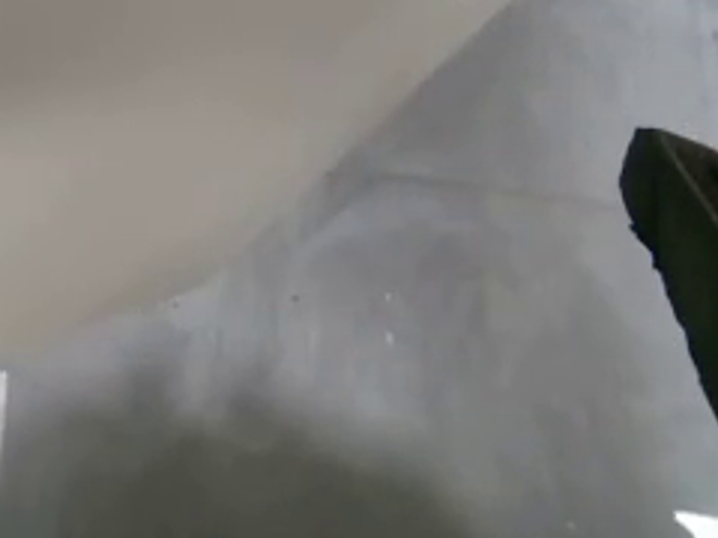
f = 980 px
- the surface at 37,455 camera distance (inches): 28.2
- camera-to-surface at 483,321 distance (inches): 25.4
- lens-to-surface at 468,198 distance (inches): 25.4
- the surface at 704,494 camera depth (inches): 24.6
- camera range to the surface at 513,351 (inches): 25.3
